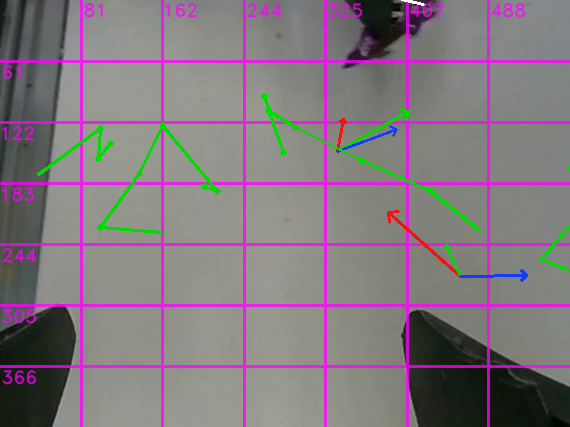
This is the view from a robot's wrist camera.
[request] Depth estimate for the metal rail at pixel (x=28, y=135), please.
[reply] 511 mm
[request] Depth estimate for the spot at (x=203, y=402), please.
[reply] 411 mm
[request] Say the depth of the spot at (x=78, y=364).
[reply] 419 mm
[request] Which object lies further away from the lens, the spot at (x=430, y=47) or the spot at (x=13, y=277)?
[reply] the spot at (x=430, y=47)
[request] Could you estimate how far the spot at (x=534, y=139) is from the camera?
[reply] 528 mm
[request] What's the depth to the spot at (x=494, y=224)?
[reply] 488 mm
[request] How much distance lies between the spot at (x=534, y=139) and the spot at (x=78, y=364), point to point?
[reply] 434 mm
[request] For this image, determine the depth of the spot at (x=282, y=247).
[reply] 471 mm
